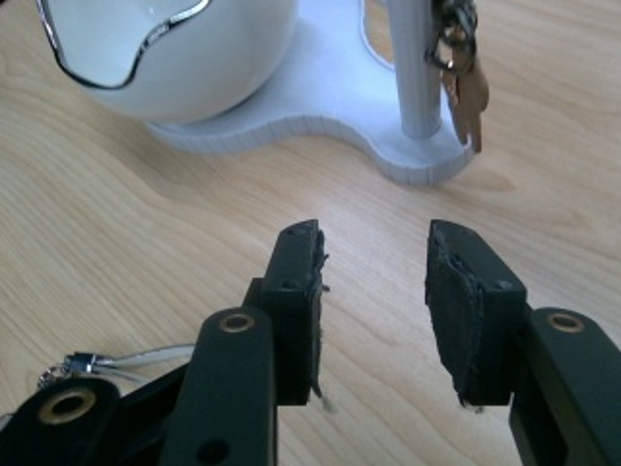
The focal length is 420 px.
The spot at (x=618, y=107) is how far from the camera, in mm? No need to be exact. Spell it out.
one hundred ninety-seven millimetres

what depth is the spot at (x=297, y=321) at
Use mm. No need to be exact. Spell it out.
seventy-one millimetres

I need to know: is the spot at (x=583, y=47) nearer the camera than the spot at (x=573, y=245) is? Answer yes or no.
no

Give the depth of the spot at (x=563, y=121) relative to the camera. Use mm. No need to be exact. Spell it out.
two hundred two millimetres

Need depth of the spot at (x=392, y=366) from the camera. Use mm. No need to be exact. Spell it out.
one hundred eighty millimetres

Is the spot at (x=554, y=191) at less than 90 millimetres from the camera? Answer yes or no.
no

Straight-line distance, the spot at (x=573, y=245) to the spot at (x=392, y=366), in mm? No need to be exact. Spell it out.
ninety-six millimetres

